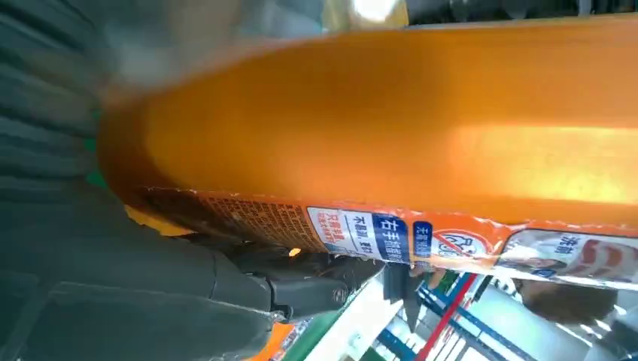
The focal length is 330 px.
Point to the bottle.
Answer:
[413, 128]

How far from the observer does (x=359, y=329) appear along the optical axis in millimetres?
902
